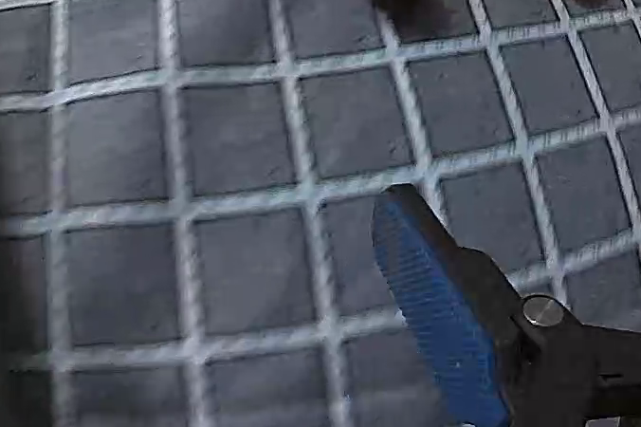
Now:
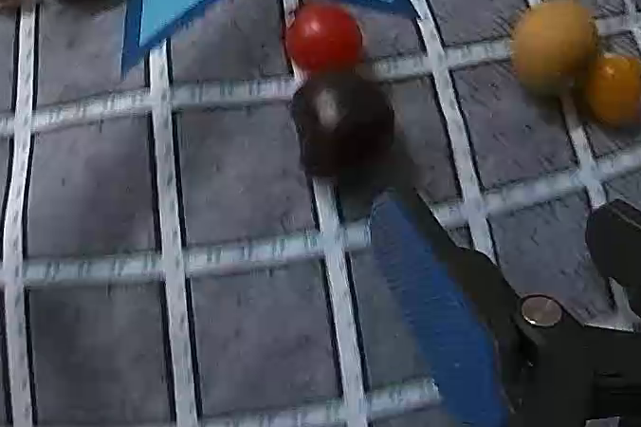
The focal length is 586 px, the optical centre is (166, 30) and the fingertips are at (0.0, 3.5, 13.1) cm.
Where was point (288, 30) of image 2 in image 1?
out of view
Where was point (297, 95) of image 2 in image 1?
out of view
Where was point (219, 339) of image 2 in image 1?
[325, 120]
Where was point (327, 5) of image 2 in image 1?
out of view
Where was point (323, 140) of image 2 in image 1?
out of view
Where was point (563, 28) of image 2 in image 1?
out of view
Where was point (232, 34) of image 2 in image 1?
out of view
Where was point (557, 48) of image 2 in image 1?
out of view
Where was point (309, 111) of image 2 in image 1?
out of view
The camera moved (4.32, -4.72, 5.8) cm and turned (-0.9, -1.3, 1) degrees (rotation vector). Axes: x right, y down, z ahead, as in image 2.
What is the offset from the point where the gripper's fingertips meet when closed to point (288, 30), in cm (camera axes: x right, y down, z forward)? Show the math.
Match in image 1: out of view, so can't triangulate
Depth ≈ 15.1 cm
Right of the camera = (x − centre x) × depth ÷ focal length = (288 − 166) × 15.1 ÷ 586 = 3.1 cm
Down from the camera = (y − centre y) × depth ÷ focal length = (30 − 30) × 15.1 ÷ 586 = 0.0 cm
From the fingertips = (right, down, depth) − fingertips = (3.1, 0.0, 15.1) − (0.0, 3.5, 13.1) = (3.1, -3.5, 2.0) cm
Would closing now pinch that exact spot? no
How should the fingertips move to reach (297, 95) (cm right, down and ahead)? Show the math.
Match in image 1: out of view, so can't triangulate
Depth ≈ 13.8 cm
Right of the camera = (x − centre x) × depth ÷ focal length = (297 − 166) × 13.8 ÷ 586 = 3.1 cm
Down from the camera = (y − centre y) × depth ÷ focal length = (95 − 30) × 13.8 ÷ 586 = 1.5 cm
From the fingertips = (right, down, depth) − fingertips = (3.1, 1.5, 13.8) − (0.0, 3.5, 13.1) = (3.1, -2.0, 0.7) cm
Would closing now pinch that exact spot? maybe
